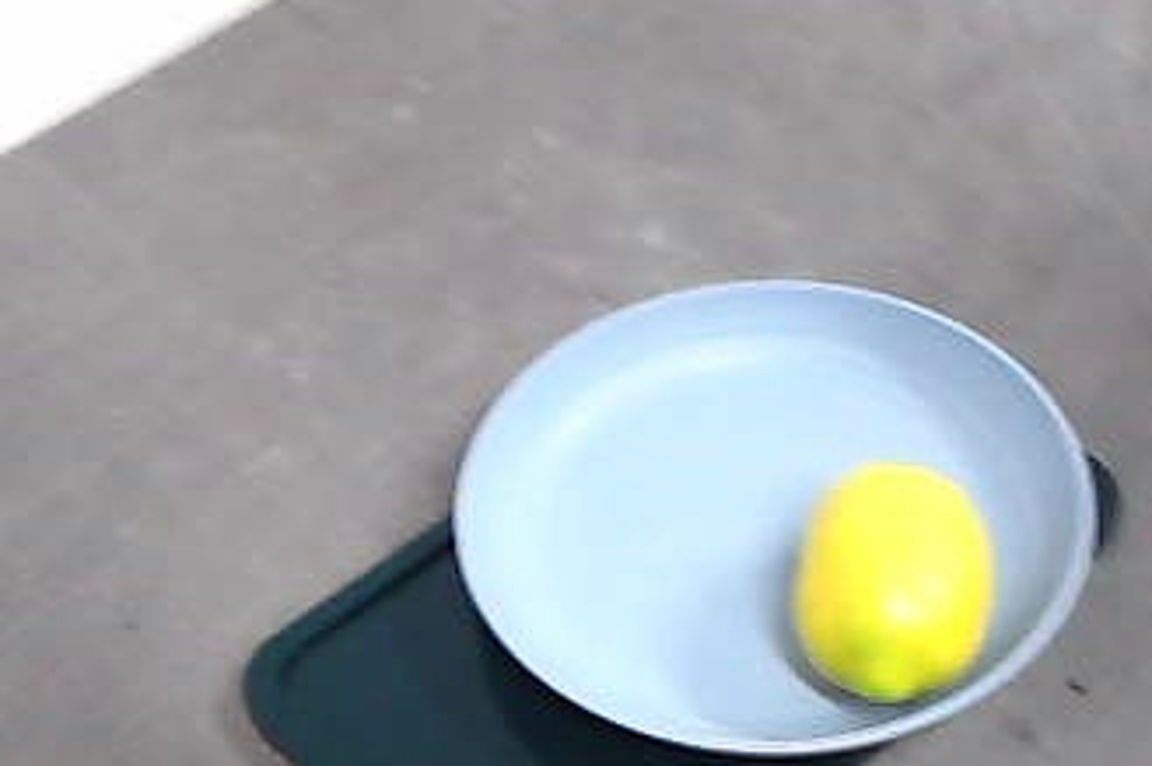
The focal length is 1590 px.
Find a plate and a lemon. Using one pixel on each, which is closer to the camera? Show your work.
Plate: pixel (653, 459), depth: about 56.8 cm
Lemon: pixel (894, 561), depth: about 45.6 cm
Comparison: 45.6 < 56.8
Answer: lemon
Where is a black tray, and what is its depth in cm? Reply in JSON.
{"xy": [390, 694], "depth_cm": 51.8}
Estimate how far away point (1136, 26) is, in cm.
69.6
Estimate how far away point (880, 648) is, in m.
0.45
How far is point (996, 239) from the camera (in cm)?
62.4
